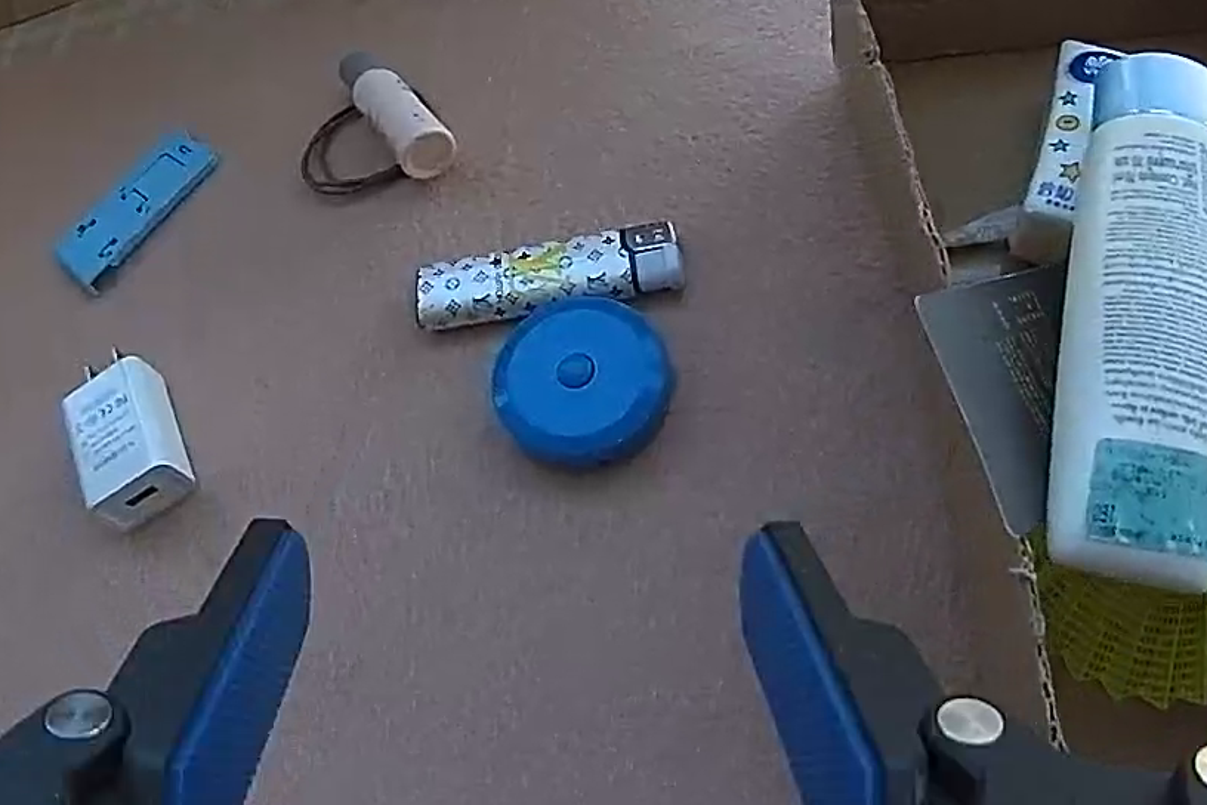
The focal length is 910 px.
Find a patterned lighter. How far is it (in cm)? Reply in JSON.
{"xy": [550, 274], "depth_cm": 26.9}
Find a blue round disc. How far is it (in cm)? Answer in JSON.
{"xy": [585, 385], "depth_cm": 24.3}
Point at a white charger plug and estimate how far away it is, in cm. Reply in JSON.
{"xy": [126, 444], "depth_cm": 26.4}
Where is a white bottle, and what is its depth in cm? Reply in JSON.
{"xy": [1157, 330], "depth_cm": 15.0}
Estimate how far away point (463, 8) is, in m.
0.363
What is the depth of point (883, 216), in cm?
25.3
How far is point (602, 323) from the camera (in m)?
0.252
